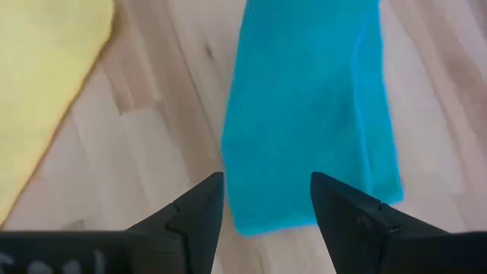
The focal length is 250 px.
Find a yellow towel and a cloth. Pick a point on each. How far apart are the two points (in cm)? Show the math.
Yellow towel: pixel (55, 30), depth ≈ 24.1 cm
Cloth: pixel (308, 122), depth ≈ 22.9 cm
Offset in the image plane ≈ 26.3 cm
Depth offset = 24.1 − 22.9 = 1.2 cm
Total distance = √(offset in the image plane² + depth offset²) = √(26.3² + 1.2²) = 26.3 cm
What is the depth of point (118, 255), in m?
0.036
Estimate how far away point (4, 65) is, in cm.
24.0
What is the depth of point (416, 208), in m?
0.223
